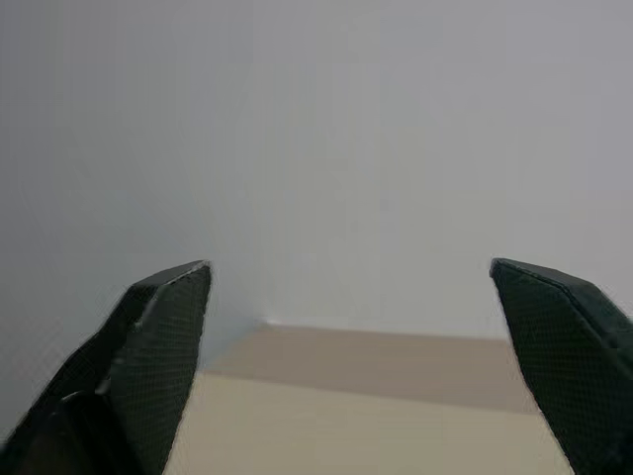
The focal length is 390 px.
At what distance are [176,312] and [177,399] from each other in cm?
1.8

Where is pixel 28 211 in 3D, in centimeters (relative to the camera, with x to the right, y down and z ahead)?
(-61.8, -6.6, 80.5)

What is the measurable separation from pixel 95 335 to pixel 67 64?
36.51 inches

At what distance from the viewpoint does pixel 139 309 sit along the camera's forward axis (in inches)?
2.65

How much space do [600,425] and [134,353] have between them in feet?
0.25

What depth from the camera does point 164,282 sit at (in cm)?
7.6

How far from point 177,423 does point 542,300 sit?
0.258 feet

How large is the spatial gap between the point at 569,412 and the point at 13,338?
1.10 meters

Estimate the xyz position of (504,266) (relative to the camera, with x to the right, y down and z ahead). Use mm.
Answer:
(46, 6, 95)

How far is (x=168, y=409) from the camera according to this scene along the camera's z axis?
7.3cm

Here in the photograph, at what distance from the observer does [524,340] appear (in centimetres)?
8.7

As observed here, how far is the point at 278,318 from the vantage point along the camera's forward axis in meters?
0.66

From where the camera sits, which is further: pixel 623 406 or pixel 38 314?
pixel 38 314

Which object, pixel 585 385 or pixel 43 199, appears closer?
pixel 585 385

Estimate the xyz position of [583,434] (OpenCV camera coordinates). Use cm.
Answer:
(4.7, 3.4, 6.8)

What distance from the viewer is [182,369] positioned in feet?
0.27

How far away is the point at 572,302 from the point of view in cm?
7.0

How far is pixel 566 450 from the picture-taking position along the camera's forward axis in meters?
0.07

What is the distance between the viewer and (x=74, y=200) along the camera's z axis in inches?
30.59
